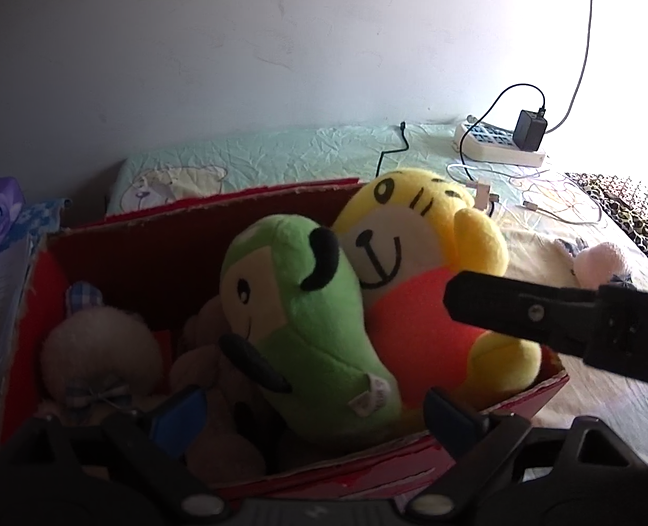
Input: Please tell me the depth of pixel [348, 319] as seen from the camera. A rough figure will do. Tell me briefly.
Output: Around 17 centimeters.
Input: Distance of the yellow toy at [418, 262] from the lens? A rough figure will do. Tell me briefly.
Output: 21 centimeters or so.
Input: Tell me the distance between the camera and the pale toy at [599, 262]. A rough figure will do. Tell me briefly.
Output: 36 centimeters or so.
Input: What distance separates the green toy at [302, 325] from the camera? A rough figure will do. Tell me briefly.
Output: Depth: 17 centimeters.
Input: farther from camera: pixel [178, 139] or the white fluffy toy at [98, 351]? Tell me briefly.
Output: Pixel [178, 139] is further.
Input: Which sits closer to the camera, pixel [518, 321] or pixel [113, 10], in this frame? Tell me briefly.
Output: Pixel [518, 321], by the look of it.
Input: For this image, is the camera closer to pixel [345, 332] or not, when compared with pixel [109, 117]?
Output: Yep
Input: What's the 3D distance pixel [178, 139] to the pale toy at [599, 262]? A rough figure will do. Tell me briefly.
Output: It's about 63 centimeters.
